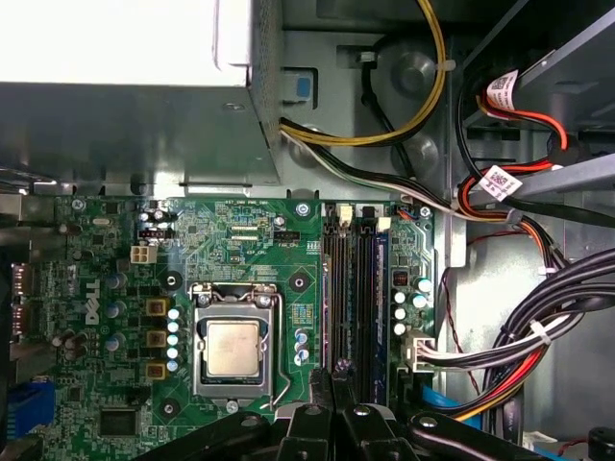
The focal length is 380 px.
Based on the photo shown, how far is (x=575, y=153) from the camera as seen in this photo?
15.2 centimetres

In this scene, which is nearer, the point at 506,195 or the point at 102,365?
the point at 506,195

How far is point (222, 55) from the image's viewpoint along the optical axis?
85 millimetres

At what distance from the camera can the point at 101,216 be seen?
0.734 feet

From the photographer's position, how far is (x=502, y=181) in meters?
0.156

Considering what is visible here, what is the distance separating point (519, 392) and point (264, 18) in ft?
0.623

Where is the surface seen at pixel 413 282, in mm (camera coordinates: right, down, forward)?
(62, 28, 223)

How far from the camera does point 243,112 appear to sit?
4.00 inches

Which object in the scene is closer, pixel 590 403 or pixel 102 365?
pixel 102 365

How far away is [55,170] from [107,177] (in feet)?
0.081

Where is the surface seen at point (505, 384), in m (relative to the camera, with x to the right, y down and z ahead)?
(0.092, 0.069, 0.174)

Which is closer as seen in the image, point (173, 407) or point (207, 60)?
point (207, 60)

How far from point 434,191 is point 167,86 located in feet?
0.615

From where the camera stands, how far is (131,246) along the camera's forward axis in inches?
8.78

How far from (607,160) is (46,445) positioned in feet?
0.991

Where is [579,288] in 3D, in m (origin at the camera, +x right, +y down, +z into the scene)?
(0.121, 0.024, 0.167)

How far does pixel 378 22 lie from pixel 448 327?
7.59 inches

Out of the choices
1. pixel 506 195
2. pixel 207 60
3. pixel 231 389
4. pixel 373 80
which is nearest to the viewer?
pixel 207 60

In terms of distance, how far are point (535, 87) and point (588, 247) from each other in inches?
3.11

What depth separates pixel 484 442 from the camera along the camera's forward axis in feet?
0.306

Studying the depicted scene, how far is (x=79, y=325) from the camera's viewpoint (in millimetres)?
222

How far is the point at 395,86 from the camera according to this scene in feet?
0.786

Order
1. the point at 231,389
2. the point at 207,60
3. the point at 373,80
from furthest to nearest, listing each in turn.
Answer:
the point at 373,80
the point at 231,389
the point at 207,60
